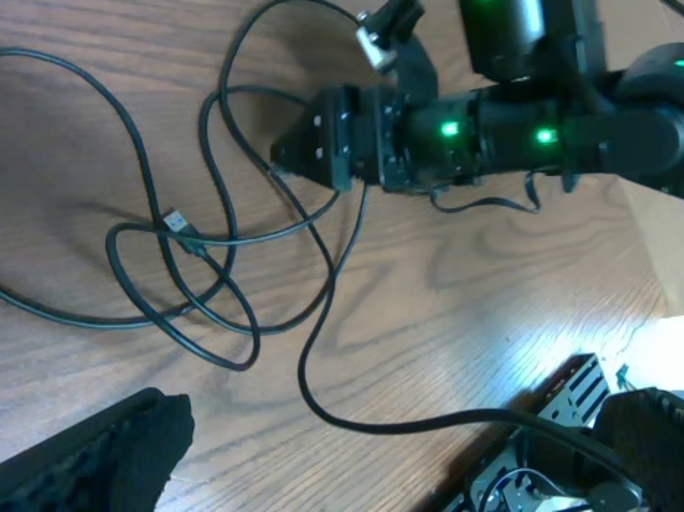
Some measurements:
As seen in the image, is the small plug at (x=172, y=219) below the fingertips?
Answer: No.
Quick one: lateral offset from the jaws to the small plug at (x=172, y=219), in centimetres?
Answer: Left: 16.2 centimetres.
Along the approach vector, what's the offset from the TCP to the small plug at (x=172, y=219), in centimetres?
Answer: 23.5 centimetres.
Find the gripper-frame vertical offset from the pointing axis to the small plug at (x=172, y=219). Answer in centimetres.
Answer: Down: 5.5 centimetres.
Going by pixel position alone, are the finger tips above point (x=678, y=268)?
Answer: No.
